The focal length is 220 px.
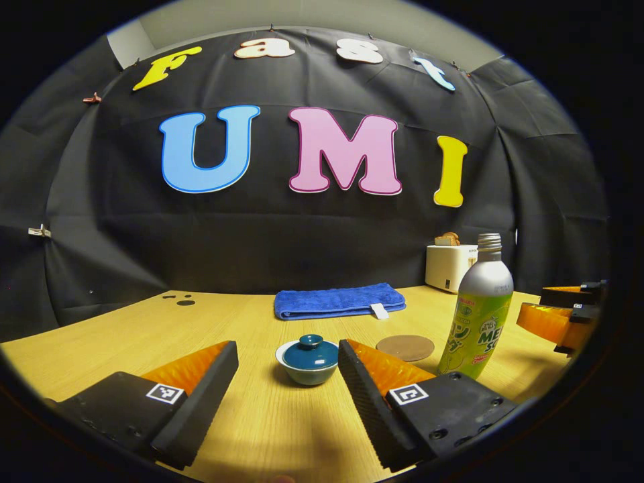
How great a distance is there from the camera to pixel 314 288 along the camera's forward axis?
2.177ft

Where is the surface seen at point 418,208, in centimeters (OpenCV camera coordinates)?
(33.2, -12.8, 67.6)

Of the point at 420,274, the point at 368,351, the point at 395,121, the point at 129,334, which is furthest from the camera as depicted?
the point at 420,274

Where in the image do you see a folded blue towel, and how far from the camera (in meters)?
(338, 300), 0.518 meters

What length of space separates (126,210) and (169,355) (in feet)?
1.876

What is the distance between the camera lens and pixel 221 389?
8.2 centimetres

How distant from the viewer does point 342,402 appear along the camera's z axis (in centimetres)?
16.3

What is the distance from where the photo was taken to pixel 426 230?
70.4 centimetres

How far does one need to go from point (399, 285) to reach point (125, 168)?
1.058m

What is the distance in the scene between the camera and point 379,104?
1.892 feet

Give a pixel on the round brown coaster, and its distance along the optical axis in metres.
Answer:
[404, 347], 0.274 metres

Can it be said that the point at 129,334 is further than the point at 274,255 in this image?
No

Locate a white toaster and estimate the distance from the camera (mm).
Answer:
(449, 266), 592 mm

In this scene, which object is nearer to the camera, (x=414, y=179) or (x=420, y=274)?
(x=414, y=179)

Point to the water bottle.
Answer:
(479, 312)

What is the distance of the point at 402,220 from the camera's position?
2.216ft

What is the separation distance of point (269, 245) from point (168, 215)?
13.08 inches

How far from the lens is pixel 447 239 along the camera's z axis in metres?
0.625

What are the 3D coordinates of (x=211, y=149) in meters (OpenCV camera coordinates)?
(-0.305, -0.305, 0.506)

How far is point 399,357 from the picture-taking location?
0.245 meters

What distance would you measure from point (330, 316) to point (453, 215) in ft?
2.034
